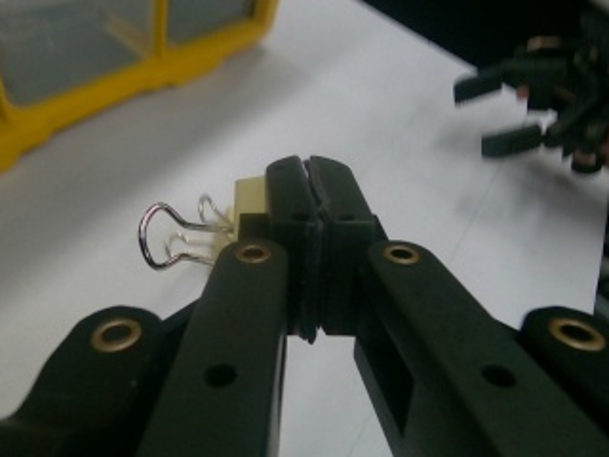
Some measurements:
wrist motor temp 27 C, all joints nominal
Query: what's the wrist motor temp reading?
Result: 27 C
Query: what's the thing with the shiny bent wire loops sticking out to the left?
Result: It's a binder clip.
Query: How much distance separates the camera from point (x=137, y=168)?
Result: ~27.1 centimeters.
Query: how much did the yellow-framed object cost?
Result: Can't tell from a photo.
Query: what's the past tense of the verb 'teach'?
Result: taught
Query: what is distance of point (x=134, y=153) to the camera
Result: ~27.8 centimeters.
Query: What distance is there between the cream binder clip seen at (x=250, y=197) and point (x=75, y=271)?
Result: ~15.3 centimeters.
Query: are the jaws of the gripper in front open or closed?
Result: The front gripper's jaws are closed.
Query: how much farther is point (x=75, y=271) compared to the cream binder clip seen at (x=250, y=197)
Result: ~10.2 centimeters.
